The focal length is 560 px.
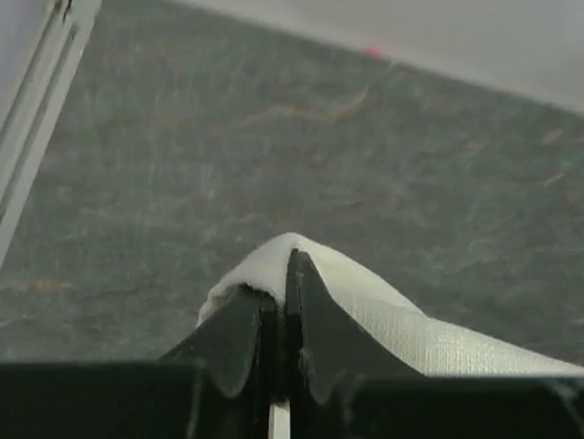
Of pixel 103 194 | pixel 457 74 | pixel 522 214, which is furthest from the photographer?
pixel 457 74

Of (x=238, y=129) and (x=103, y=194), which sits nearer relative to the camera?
(x=103, y=194)

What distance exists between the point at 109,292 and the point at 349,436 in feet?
1.71

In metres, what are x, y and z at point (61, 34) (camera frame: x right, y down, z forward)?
(-0.252, -0.202, 0.594)

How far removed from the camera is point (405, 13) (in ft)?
2.19

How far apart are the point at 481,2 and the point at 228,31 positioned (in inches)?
11.69

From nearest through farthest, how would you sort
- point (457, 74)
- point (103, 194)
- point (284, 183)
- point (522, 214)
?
point (103, 194) → point (284, 183) → point (522, 214) → point (457, 74)

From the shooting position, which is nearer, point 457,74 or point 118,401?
point 118,401

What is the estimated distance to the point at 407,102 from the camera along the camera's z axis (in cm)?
66.3

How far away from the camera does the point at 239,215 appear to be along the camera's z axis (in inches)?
22.51

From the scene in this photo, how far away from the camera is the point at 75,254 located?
524 millimetres

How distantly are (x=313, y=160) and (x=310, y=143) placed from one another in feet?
0.07

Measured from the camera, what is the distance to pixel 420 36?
0.70m

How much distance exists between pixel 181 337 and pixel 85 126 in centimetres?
23.6

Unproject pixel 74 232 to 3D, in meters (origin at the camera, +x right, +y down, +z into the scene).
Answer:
(-0.208, 0.012, 0.530)

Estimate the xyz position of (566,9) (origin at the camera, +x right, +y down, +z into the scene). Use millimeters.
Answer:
(315, -241, 623)

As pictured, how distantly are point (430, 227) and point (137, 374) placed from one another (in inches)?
23.84

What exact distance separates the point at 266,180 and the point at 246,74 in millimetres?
130

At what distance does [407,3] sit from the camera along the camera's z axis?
65.3 centimetres

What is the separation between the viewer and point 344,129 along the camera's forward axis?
631 mm

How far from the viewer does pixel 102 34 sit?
59.9 cm

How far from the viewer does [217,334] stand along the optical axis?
0.09m
